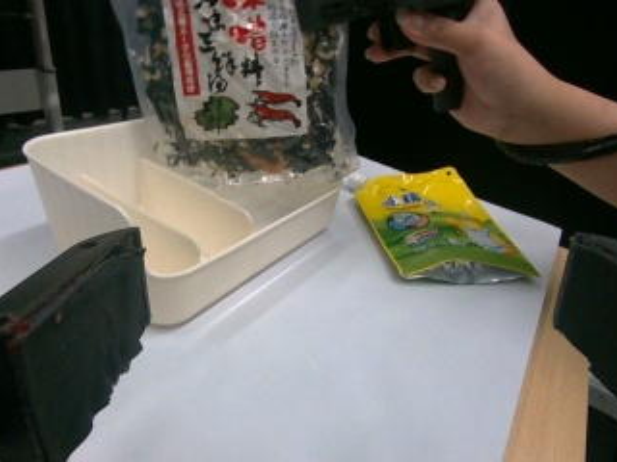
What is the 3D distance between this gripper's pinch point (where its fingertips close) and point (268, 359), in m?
0.178

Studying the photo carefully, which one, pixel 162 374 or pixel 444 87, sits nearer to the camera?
pixel 162 374

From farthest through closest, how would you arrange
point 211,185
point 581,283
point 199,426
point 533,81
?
point 211,185, point 533,81, point 199,426, point 581,283

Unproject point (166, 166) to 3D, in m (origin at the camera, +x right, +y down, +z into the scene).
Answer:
(-0.120, -0.055, 0.355)

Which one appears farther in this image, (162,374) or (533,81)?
(533,81)

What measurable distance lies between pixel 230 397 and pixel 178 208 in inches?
6.44

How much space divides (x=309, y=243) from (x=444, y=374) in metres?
0.169

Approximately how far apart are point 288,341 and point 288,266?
0.087 m

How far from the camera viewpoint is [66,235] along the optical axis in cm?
28.8

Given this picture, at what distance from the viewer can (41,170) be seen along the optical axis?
0.861ft

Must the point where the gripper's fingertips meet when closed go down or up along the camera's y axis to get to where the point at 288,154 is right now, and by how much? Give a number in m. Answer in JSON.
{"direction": "up", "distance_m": 0.071}

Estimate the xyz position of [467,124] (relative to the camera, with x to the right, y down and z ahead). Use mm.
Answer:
(132, -89, 344)

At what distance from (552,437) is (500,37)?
270 millimetres

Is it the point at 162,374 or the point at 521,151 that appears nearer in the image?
the point at 162,374

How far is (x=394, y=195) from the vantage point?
481mm

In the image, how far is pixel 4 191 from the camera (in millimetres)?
393

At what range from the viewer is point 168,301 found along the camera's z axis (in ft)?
0.852

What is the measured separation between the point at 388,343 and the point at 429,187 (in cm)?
26.6

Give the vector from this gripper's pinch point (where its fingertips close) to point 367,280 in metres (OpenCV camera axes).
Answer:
(0.040, 0.035, 0.247)

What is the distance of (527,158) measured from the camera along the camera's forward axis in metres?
0.329

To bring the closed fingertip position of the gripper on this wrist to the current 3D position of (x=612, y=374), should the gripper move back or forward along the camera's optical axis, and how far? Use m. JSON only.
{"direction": "back", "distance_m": 0.041}

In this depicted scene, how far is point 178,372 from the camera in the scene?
0.825 ft

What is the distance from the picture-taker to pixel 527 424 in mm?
264

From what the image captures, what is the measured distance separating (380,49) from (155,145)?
0.204 metres

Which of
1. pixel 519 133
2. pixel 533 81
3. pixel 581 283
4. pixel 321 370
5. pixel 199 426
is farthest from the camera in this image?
pixel 519 133

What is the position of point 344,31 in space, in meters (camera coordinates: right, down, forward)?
(0.027, -0.154, 0.321)

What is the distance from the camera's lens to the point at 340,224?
436 mm
